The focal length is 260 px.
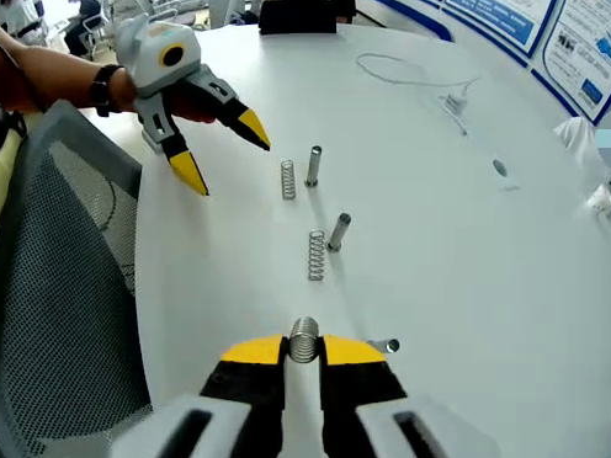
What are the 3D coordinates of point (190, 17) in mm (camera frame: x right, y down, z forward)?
(-1050, -1893, 1589)

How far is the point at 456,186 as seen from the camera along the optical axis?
1.123 ft

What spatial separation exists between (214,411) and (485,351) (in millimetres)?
312

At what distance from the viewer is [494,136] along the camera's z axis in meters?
0.434

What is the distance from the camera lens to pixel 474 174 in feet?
1.190

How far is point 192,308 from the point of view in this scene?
0.232m

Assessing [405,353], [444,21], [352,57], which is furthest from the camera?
[444,21]

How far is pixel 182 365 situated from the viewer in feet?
0.669

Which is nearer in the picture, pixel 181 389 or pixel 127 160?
pixel 181 389

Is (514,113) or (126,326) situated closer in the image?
(126,326)

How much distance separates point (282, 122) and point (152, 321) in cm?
32.2

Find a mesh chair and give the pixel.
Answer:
(67, 281)

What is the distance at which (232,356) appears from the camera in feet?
0.275

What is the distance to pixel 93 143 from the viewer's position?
0.743ft

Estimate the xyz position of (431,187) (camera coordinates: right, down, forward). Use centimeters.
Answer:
(18.0, -5.7, 33.5)

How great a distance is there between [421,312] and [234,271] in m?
0.202

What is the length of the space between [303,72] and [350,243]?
379 mm

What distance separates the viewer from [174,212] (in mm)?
280
